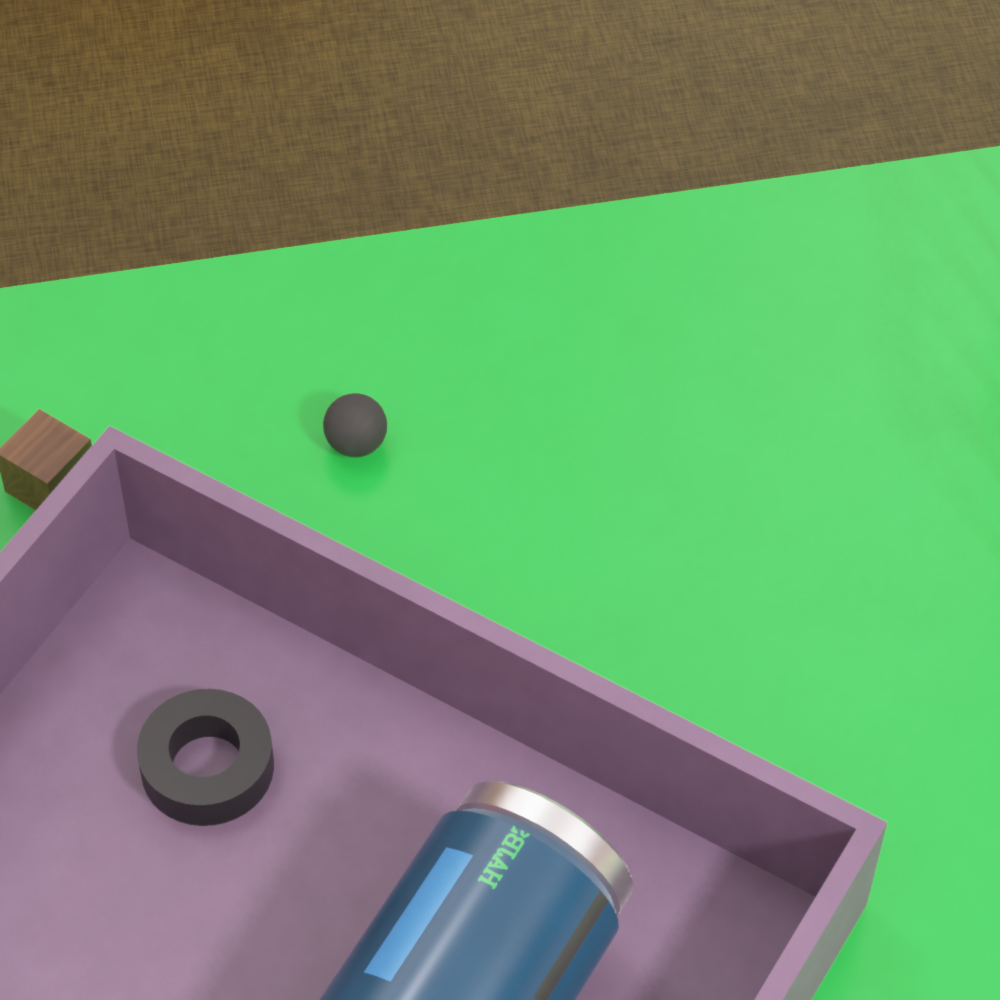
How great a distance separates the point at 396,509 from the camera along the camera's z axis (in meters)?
1.33

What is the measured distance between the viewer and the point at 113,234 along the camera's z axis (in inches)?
100.52

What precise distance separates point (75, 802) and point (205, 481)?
15.6 centimetres

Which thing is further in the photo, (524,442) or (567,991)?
(524,442)

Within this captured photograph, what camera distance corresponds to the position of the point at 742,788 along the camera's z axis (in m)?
1.18

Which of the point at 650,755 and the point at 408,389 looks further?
the point at 408,389

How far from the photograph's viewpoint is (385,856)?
1.22m

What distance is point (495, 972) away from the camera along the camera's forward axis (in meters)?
1.08

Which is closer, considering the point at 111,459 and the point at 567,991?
the point at 567,991

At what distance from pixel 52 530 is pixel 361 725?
166mm

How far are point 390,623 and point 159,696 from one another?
0.383 feet

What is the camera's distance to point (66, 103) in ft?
8.69

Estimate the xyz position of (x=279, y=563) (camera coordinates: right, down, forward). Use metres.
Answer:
(-0.101, 0.029, 1.256)

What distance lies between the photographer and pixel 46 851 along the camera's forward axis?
1.22m

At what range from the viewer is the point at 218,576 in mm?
1299

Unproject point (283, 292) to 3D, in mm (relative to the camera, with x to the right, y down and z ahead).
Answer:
(-111, -107, 1414)

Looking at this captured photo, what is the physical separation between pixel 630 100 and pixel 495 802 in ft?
5.32

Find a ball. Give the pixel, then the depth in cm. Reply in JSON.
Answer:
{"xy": [355, 425], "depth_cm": 132.9}
